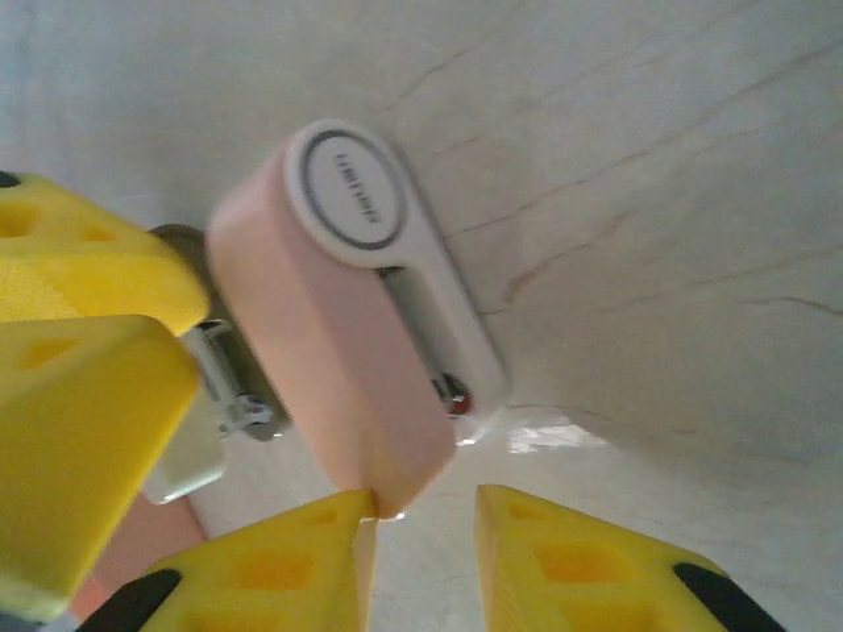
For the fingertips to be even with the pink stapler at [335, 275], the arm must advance 0.010 m.
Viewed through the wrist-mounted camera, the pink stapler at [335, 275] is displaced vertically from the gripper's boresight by 0.042 m up.
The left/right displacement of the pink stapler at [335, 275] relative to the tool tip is 0.014 m to the left.
